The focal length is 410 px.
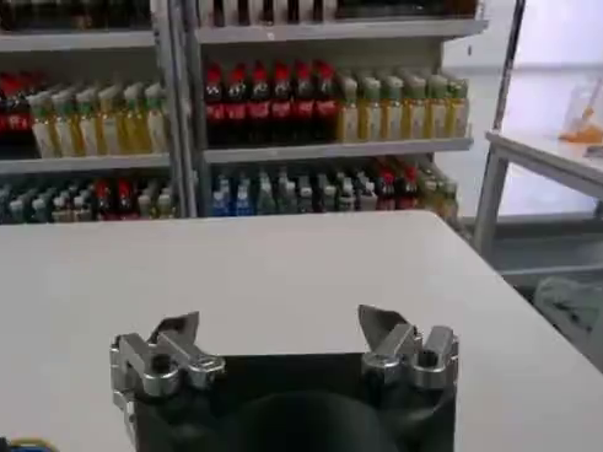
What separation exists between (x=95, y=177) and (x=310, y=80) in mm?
890

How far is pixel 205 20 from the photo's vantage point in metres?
1.21

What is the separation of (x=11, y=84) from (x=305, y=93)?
920 mm

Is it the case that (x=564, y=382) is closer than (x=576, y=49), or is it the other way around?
(x=564, y=382)

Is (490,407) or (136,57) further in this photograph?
(136,57)

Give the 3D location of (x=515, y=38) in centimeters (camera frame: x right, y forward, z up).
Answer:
(61.1, 121.8, 53.7)

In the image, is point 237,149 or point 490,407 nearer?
point 490,407

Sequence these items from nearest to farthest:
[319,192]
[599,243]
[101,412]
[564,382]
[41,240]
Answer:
[101,412], [564,382], [41,240], [319,192], [599,243]

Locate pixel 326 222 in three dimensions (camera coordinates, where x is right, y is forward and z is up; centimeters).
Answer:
(3.7, 63.8, 0.5)

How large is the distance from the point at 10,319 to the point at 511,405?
0.48 meters

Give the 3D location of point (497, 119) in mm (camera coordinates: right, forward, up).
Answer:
(597, 1289, 324)

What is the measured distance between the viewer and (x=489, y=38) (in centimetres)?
176.9

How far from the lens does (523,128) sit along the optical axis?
2.08m

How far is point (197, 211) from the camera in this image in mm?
1356

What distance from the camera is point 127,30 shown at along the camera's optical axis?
3.902 feet

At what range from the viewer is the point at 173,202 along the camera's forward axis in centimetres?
136.3

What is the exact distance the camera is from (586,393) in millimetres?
334

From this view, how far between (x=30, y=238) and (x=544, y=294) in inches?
54.58

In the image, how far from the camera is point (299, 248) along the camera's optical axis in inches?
21.94

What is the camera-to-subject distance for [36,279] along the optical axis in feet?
1.56

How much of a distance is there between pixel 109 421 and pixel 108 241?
33.3 centimetres

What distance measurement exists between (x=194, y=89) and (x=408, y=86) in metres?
0.68

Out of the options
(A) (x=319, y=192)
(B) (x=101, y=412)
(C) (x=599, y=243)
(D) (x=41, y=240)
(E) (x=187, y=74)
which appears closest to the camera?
(B) (x=101, y=412)
